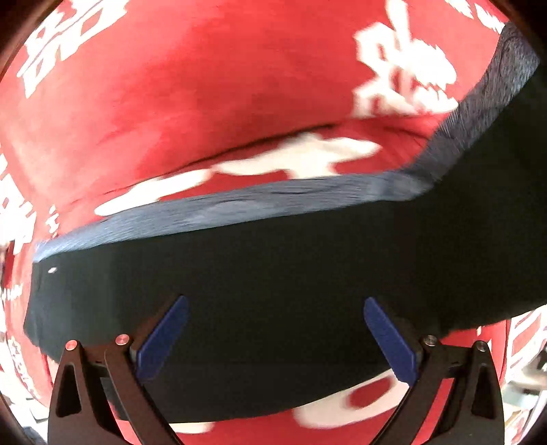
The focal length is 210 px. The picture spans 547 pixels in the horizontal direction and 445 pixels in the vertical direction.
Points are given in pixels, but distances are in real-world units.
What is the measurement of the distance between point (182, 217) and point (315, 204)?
0.432ft

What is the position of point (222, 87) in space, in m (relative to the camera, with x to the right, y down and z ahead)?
(-0.047, -0.129, 0.153)

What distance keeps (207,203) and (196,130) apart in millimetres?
74

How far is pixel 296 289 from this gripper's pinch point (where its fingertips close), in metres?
0.046

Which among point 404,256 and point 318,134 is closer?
point 404,256

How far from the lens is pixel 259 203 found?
195mm

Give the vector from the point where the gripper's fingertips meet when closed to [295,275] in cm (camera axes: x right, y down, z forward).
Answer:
(1.8, 0.2, 4.5)

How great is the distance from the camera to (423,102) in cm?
17.8

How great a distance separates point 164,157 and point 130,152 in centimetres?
4.5

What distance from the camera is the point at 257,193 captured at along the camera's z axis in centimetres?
20.1

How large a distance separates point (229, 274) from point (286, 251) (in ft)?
0.174

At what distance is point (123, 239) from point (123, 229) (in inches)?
0.48

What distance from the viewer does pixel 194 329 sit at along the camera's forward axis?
0.156m

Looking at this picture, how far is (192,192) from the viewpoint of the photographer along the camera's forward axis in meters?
0.226

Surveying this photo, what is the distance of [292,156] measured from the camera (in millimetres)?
239

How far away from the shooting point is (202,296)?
0.169 m

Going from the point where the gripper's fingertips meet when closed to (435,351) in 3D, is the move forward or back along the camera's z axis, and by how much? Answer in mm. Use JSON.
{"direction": "back", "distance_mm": 76}

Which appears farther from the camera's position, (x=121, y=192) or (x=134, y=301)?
(x=121, y=192)

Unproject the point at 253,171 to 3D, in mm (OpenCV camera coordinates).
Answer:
(-24, -67, 231)

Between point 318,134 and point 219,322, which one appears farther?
point 318,134

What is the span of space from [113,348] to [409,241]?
241mm

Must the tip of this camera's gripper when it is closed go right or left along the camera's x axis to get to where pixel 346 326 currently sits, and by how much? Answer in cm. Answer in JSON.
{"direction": "right", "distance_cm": 5.8}

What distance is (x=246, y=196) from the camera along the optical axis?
7.81 inches

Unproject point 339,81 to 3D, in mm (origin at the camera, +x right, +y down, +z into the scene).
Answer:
(63, -146, 162)

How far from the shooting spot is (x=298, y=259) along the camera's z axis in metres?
0.182
